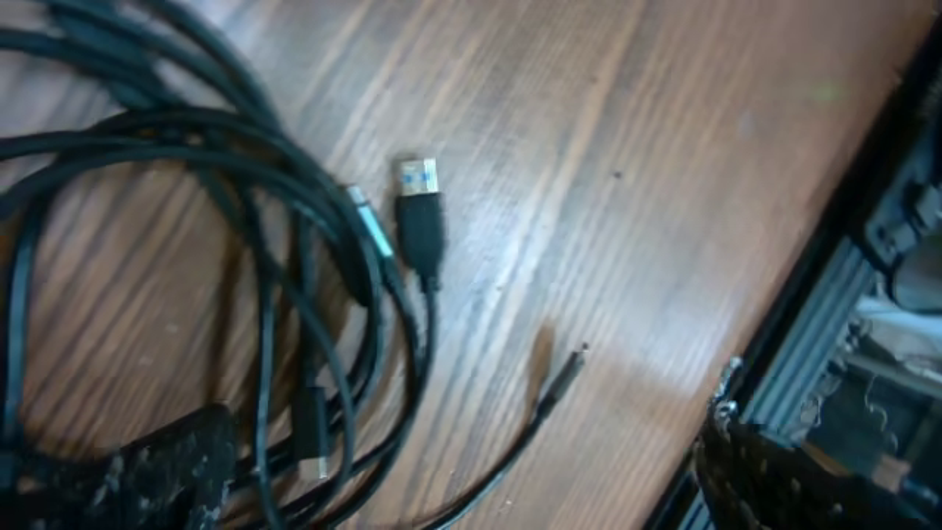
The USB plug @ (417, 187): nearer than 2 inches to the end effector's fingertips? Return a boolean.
false
